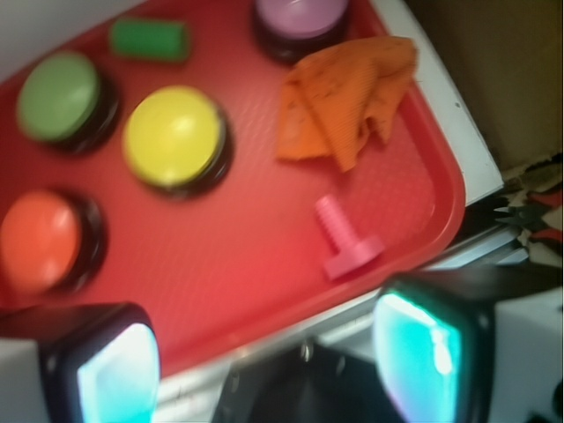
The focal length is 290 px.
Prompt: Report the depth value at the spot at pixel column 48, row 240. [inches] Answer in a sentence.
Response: The z-distance from the camera to the spot at pixel column 48, row 240 is 8.4in.

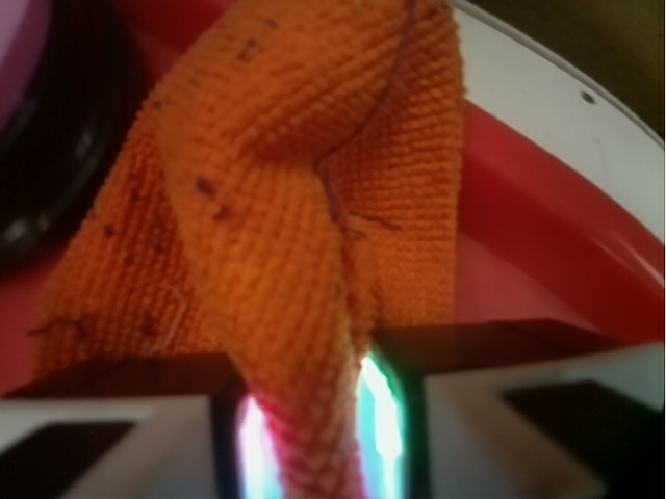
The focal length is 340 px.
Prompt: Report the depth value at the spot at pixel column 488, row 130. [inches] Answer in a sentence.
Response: The z-distance from the camera to the spot at pixel column 488, row 130 is 2.7in.

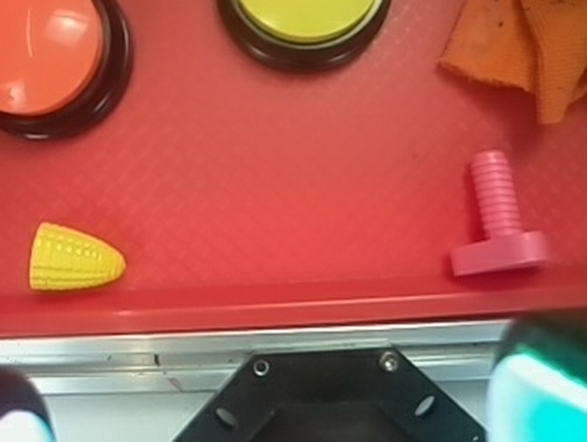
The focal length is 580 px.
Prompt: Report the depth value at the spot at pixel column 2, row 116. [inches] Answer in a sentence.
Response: The z-distance from the camera to the spot at pixel column 2, row 116 is 10.5in.

